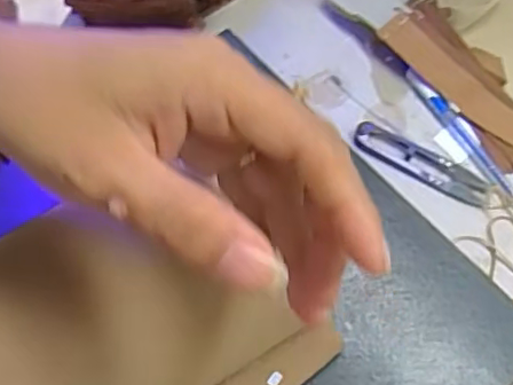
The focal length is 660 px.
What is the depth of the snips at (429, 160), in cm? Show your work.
Endpoints: (354, 131), (491, 199)
Physical size ≈ 10.5 cm
Size in the image = √((491 − 354)² + (199 − 131)²) = 153 px
Depth = focal length × physical size ÷ size in the image = 660 × 10.5 ÷ 153 = 45.3 cm
